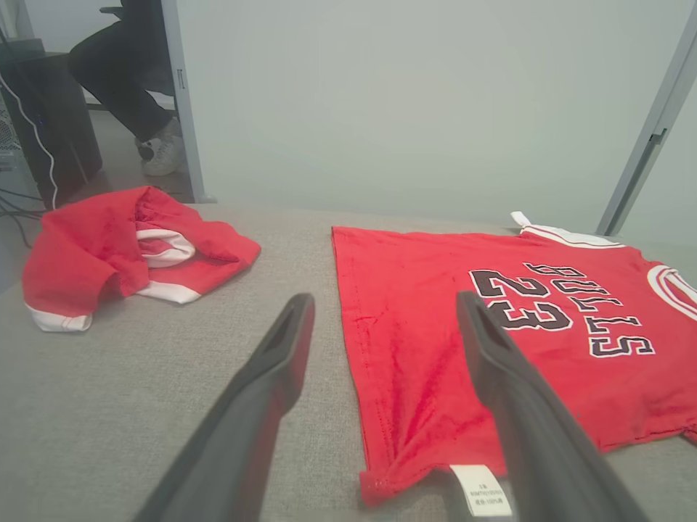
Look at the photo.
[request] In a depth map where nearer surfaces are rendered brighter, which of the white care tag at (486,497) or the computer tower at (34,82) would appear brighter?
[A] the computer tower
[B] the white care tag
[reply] B
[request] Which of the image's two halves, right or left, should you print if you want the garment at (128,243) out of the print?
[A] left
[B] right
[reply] B
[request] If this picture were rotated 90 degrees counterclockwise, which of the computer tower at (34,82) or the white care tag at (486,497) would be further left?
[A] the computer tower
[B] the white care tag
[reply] A
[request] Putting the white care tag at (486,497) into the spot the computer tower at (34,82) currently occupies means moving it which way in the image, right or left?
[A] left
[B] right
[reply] A
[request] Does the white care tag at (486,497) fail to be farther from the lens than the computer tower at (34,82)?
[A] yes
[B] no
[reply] A
